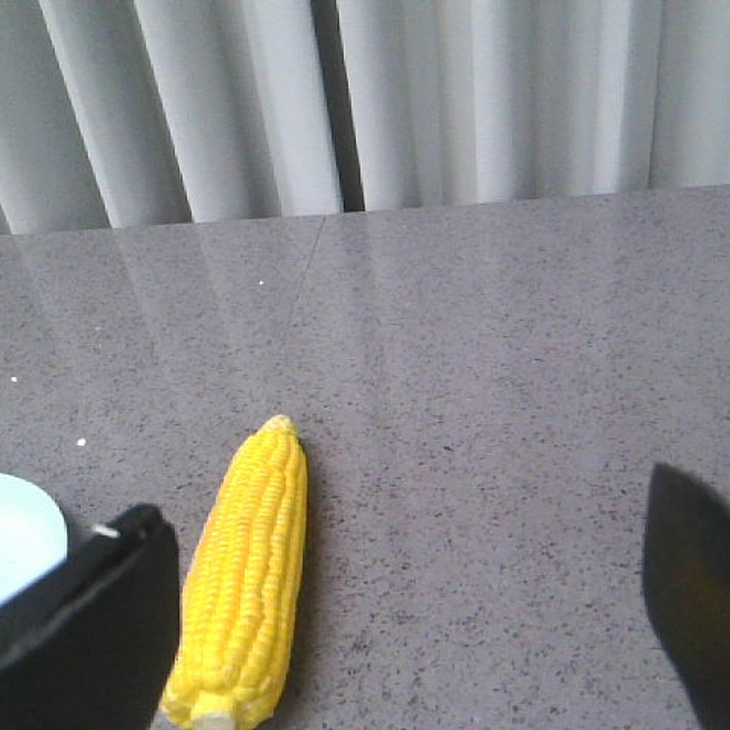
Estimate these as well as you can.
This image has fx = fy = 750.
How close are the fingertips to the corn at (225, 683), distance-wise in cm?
approx. 20.0 centimetres
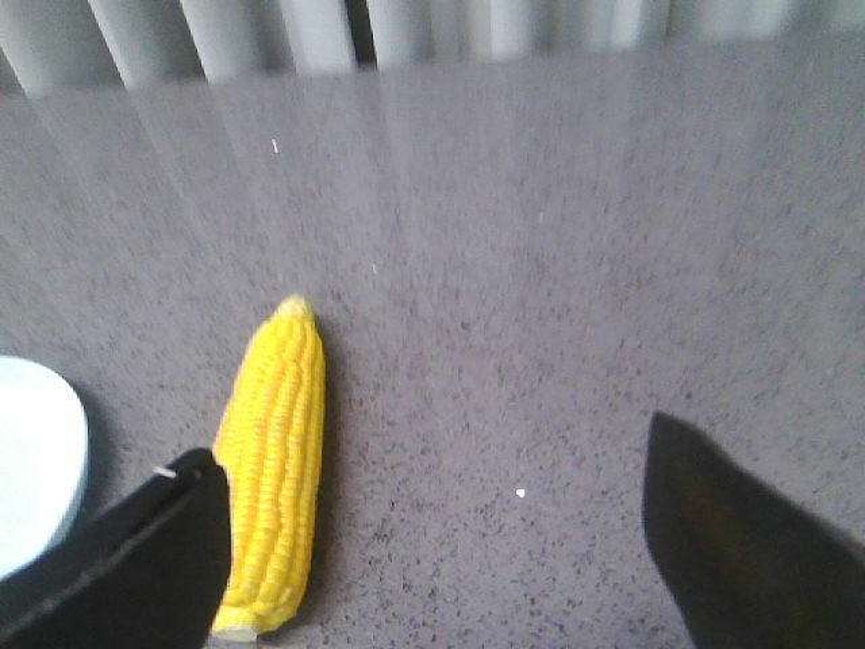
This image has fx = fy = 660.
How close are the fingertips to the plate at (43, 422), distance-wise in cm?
approx. 32.5 centimetres
